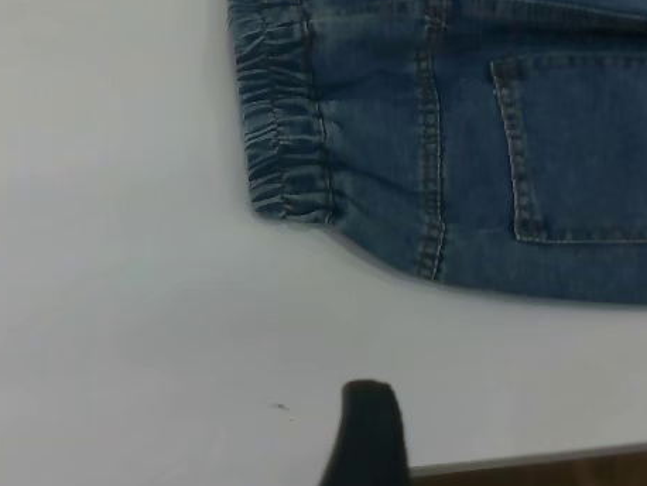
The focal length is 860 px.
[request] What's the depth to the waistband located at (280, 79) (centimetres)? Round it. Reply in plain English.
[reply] The waistband located at (280, 79) lies at roughly 48 cm from the camera.
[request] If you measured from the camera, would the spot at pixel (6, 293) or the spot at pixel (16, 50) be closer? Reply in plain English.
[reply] In the depth comparison of the spot at pixel (6, 293) and the spot at pixel (16, 50), the closer one is the spot at pixel (6, 293).
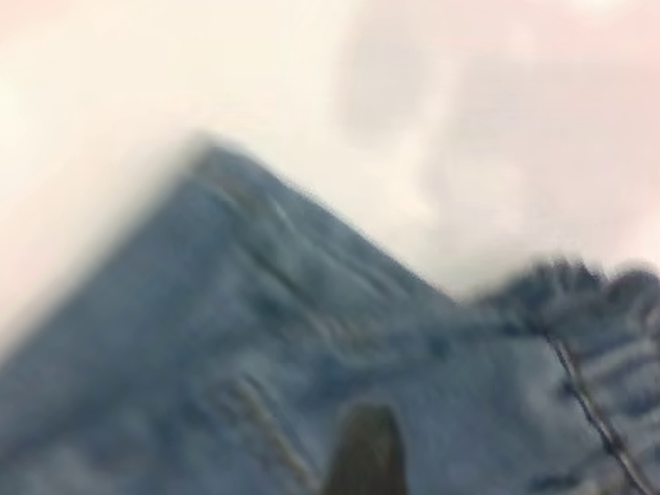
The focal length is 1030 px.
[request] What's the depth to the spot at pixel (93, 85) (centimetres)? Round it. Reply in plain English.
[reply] The spot at pixel (93, 85) lies at roughly 34 cm from the camera.
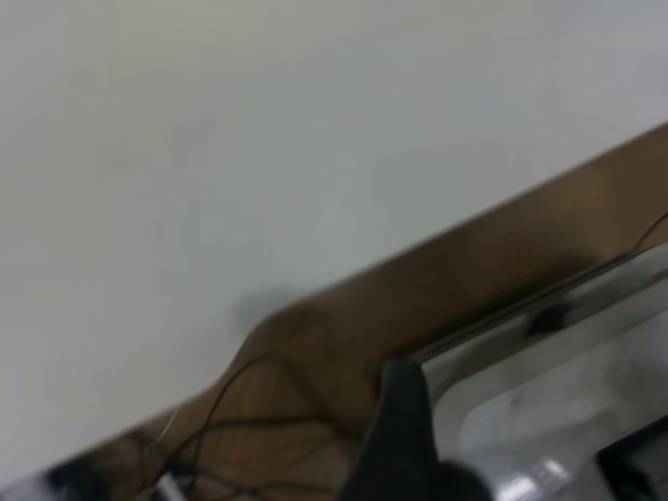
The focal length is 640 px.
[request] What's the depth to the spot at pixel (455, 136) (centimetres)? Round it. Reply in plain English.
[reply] The spot at pixel (455, 136) lies at roughly 40 cm from the camera.
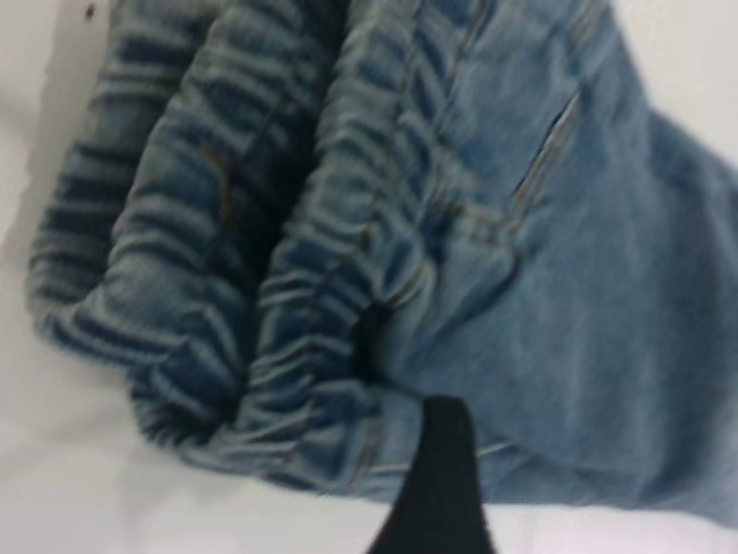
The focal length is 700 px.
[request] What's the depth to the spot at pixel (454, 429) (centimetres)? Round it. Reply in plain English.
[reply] The spot at pixel (454, 429) lies at roughly 11 cm from the camera.
